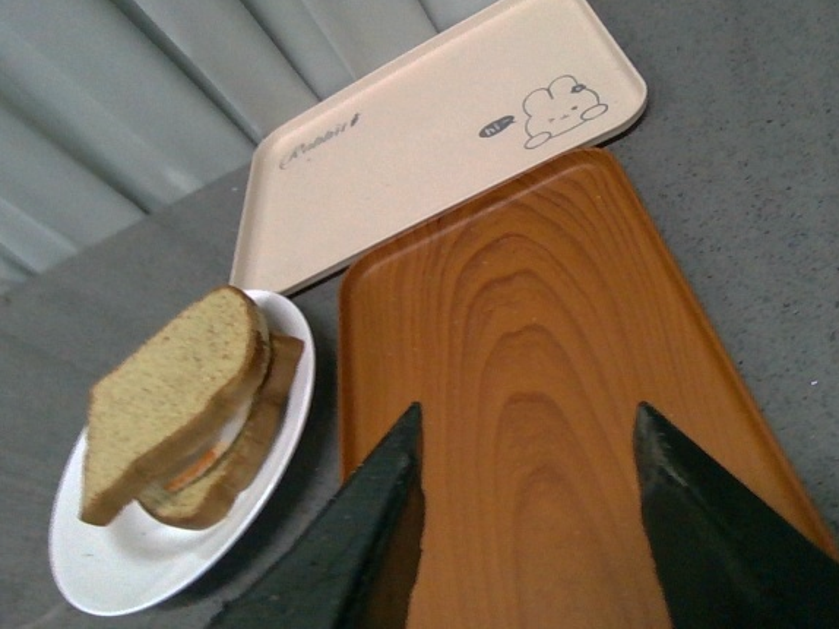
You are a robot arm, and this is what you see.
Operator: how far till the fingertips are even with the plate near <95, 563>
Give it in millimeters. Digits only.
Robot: 151
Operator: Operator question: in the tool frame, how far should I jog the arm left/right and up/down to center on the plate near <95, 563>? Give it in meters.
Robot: 0.245 left, then 0.267 down
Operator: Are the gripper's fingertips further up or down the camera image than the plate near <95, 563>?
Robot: up
